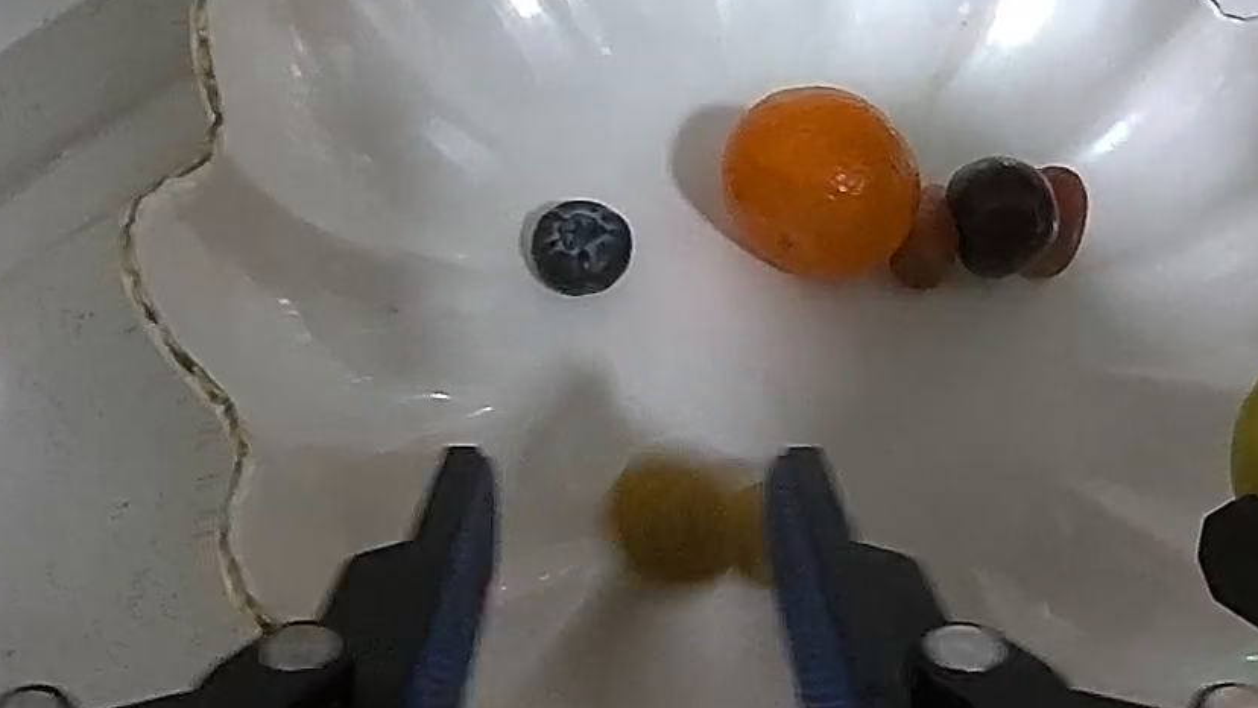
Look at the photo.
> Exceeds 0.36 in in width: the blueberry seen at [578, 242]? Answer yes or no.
Yes
